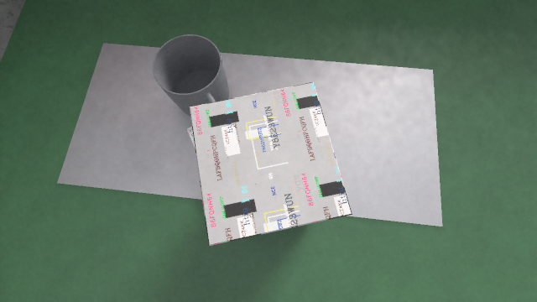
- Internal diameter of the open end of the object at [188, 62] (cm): 9.5
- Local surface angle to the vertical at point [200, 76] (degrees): 90
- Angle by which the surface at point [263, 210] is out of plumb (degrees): 90
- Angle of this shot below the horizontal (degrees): 74
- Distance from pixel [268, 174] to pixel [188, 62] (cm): 34.1
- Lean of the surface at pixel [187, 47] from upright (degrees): 1
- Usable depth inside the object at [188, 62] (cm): 8.5
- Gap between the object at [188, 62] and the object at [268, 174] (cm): 6.6
